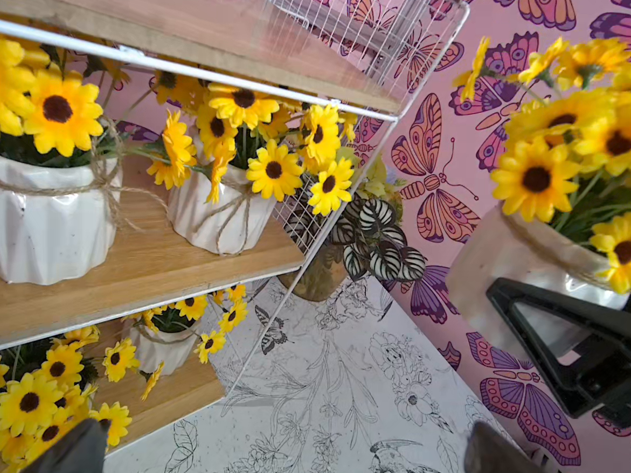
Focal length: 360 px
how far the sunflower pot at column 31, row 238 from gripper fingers 18.1 cm
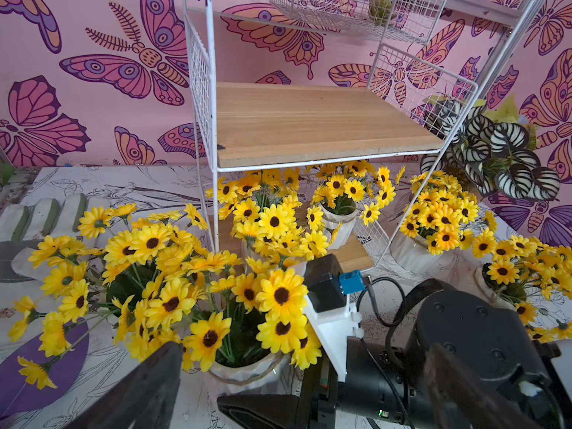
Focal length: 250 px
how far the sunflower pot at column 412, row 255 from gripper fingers 44.0 cm
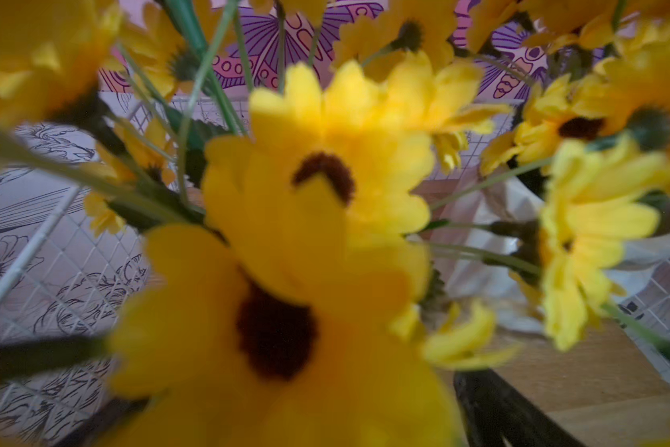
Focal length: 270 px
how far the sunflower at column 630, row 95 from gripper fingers 12.5 cm
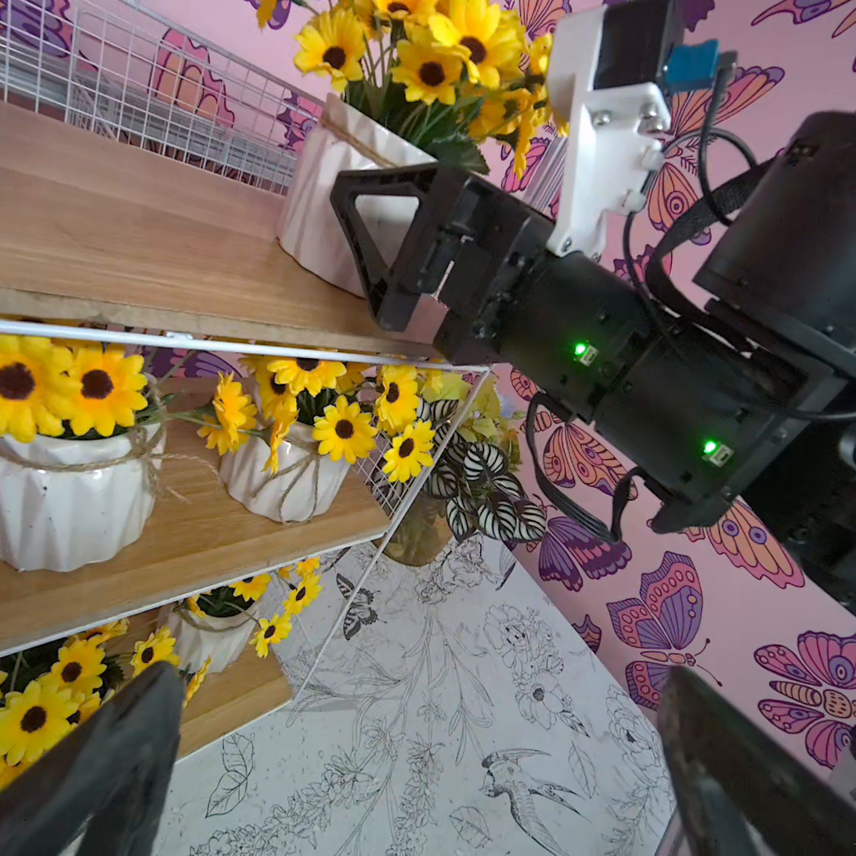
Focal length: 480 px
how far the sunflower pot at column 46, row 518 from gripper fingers 21.7 cm
